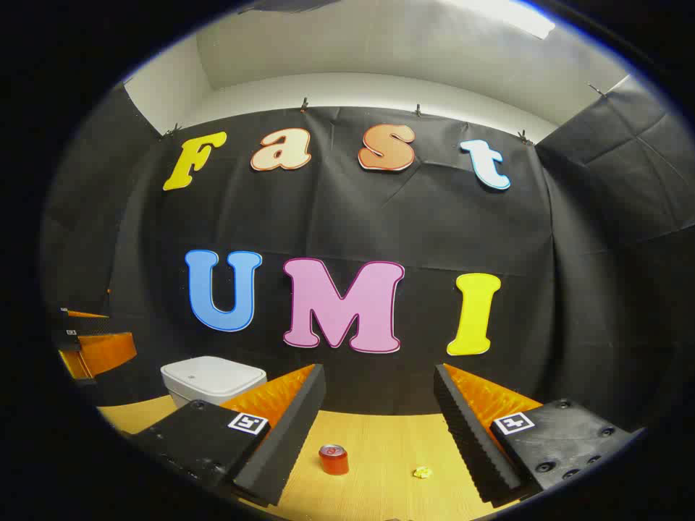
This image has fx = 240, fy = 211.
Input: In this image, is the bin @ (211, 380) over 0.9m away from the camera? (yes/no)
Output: no
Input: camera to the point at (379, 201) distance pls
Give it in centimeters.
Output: About 72.0cm.
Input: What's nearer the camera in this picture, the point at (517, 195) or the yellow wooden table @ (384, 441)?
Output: I'd say the yellow wooden table @ (384, 441).
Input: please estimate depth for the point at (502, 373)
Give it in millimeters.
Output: The point at (502, 373) sits about 599mm away.
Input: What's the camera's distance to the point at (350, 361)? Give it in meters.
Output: I'd estimate 0.655m.
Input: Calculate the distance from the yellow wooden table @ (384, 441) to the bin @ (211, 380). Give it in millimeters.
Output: Around 533mm.
